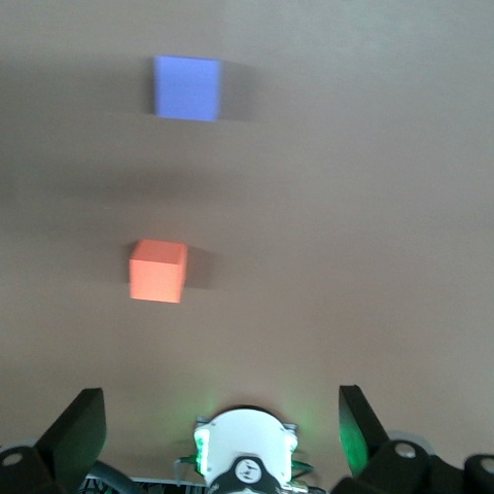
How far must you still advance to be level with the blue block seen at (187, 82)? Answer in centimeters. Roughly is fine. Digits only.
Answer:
27
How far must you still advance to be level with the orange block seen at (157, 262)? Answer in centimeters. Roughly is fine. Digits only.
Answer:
35
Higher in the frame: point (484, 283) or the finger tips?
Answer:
point (484, 283)
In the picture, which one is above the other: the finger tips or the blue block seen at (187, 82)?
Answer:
the blue block seen at (187, 82)
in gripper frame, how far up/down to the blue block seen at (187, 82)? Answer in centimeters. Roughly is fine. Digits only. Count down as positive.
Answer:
-20
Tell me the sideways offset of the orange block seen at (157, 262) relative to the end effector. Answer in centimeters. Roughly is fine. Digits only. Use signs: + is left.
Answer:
10
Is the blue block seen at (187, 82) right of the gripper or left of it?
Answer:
left
